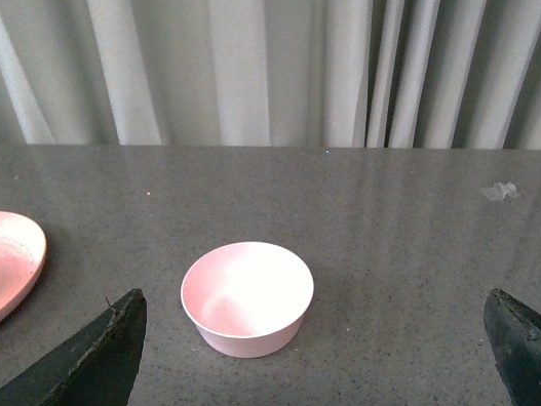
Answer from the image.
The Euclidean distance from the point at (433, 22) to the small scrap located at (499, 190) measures 26.1 centimeters.
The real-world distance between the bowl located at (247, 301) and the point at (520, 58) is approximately 53.9 centimeters.
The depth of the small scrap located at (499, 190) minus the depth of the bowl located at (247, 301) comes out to 18.2 centimeters.
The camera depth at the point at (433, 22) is 57.3 centimeters.
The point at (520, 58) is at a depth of 59.6 centimeters.
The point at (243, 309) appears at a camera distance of 40.0 centimeters.
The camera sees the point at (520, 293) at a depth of 40.9 centimeters.
